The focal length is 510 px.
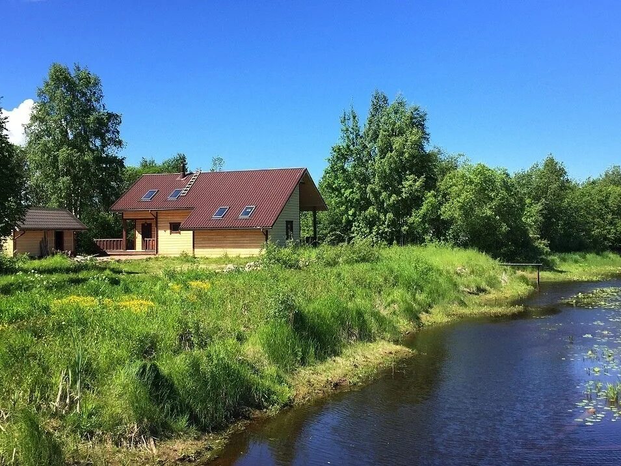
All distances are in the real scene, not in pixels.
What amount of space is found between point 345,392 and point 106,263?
70.3 feet

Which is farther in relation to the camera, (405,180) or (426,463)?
(405,180)

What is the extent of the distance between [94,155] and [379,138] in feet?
77.9

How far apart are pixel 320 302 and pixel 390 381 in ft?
9.50

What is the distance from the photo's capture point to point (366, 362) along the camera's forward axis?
40.9 ft

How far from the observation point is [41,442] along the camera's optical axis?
6.14 metres

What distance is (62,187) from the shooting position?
136 ft

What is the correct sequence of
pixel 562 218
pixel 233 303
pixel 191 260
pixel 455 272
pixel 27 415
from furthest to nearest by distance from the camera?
1. pixel 562 218
2. pixel 191 260
3. pixel 455 272
4. pixel 233 303
5. pixel 27 415

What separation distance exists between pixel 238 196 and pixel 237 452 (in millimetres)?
26799

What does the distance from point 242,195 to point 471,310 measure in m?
18.1

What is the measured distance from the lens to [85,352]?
319 inches

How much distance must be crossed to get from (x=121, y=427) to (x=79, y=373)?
1.08 metres

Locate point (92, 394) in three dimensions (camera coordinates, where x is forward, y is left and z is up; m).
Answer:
(7.38, 3.19, -2.36)

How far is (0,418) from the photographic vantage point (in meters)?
6.45

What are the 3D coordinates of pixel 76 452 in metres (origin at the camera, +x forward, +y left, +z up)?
(6.55, 3.03, -2.84)

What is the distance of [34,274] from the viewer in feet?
55.0

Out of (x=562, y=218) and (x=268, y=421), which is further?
(x=562, y=218)

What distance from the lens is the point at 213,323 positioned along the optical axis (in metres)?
11.1

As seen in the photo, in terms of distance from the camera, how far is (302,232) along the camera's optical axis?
41.2 m

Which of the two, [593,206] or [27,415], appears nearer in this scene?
[27,415]

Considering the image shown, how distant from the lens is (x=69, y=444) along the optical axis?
6.55 m

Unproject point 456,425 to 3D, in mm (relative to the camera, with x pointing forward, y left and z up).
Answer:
(8915, -2551, -3377)

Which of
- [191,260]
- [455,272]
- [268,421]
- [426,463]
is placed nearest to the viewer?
[426,463]
